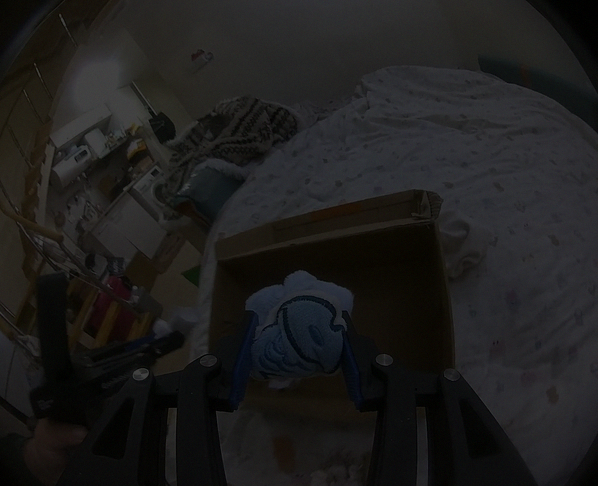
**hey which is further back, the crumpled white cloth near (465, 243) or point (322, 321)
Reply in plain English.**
That would be the crumpled white cloth near (465, 243).

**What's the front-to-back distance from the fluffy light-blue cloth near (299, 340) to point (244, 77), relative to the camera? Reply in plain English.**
1096 millimeters, approximately.

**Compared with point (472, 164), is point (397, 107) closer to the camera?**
no

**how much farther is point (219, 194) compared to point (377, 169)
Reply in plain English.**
Depth difference is 102 millimeters.

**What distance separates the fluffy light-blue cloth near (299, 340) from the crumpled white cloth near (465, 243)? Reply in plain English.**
Around 272 millimeters, point to point.

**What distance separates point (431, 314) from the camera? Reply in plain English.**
Depth: 248 millimeters.

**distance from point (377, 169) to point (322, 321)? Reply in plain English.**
Roughly 564 millimeters in a straight line.

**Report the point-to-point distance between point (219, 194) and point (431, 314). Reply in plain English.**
Straight line: 633 millimeters.

